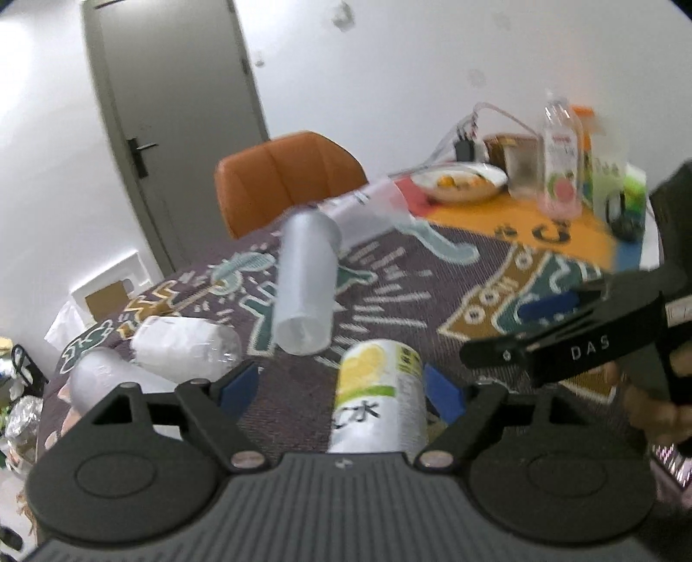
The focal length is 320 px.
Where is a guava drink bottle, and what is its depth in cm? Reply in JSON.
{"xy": [563, 158], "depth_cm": 39.3}
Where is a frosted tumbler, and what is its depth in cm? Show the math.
Location: (308, 264)
Opposite edges: (277, 279), (335, 285)
Span in pixels = √((335 − 277)² + (285 − 279)²) = 58 px
Physical span ≈ 6.1 cm
Distance = focal length × physical span ÷ span in pixels = 320 × 6.1 ÷ 58 = 33.7 cm
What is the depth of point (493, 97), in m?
0.71
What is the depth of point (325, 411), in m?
0.25
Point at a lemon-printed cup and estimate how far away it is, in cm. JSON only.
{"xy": [380, 397], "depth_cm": 17.8}
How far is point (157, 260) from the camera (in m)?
1.52
